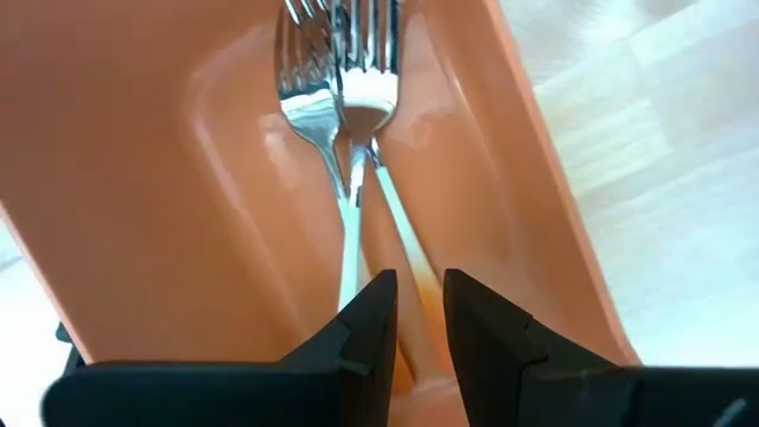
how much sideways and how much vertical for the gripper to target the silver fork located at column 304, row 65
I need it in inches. left by 1.6; up by 2.4
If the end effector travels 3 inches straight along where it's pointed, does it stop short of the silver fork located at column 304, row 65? no
